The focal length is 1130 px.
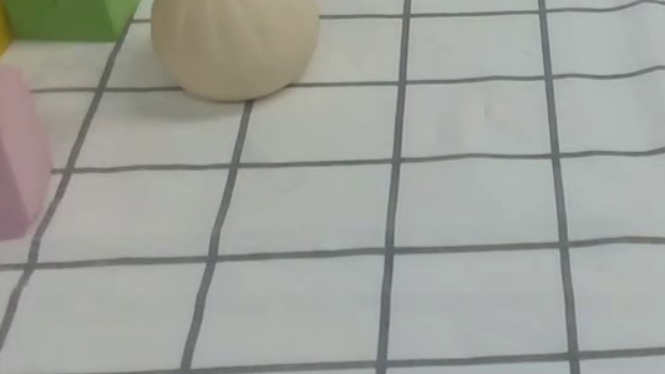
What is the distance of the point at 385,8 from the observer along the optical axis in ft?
1.331

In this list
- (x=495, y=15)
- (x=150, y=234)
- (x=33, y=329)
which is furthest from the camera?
(x=495, y=15)

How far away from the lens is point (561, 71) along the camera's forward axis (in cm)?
36.6

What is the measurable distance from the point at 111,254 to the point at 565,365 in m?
0.130

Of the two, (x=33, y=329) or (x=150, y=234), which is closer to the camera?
(x=33, y=329)

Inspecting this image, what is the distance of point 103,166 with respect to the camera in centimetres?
35.5

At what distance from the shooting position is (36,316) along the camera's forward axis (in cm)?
31.1

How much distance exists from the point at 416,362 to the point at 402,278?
0.098 ft

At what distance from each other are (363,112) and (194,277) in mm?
81

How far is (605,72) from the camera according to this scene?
362 millimetres

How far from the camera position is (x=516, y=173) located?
0.330 meters

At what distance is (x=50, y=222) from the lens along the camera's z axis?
339mm

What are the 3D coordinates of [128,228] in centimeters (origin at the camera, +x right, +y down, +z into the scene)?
(-5.6, 1.2, 33.3)

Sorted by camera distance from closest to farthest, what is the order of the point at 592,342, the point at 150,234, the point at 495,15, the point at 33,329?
the point at 592,342, the point at 33,329, the point at 150,234, the point at 495,15

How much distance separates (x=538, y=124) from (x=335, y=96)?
0.067m

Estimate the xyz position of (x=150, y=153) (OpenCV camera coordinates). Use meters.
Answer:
(-0.054, -0.010, 0.357)

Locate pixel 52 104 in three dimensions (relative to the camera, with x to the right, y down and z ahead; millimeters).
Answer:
(-87, -26, 383)

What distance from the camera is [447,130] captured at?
1.147ft

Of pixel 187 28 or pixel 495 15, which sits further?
pixel 495 15

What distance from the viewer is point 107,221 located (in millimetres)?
336

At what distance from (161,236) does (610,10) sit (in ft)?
0.568

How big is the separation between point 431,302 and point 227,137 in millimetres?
97
